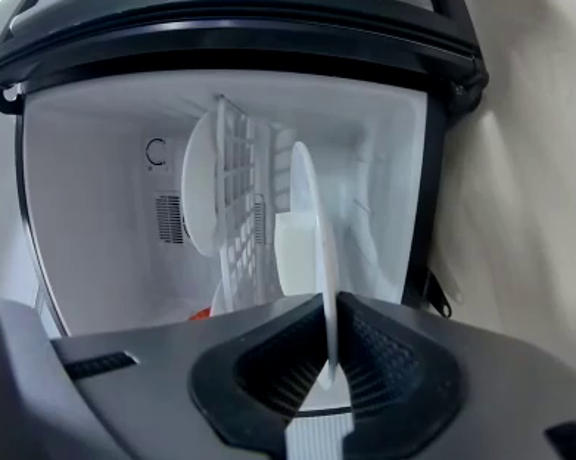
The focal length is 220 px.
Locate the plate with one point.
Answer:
(321, 241)

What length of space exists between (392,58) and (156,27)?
15.2 centimetres

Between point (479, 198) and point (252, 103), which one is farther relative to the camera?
point (252, 103)

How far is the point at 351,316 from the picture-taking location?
0.09 metres

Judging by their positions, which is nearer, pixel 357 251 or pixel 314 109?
pixel 314 109

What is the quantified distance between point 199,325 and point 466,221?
0.21 m

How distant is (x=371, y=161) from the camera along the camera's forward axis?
0.802 feet

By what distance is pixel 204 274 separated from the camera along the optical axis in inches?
17.61

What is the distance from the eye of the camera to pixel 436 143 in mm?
151

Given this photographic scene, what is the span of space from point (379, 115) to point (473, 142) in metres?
0.09

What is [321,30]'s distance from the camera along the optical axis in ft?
0.31

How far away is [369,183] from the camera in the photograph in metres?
0.26

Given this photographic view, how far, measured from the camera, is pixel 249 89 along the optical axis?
160 millimetres

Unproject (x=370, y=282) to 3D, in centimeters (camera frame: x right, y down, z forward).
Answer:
(9.5, 6.5, 25.4)

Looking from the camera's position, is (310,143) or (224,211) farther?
(310,143)

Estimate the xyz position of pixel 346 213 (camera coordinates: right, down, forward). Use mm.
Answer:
(97, -27, 361)

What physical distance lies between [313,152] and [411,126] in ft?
0.71

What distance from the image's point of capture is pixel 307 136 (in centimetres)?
34.5
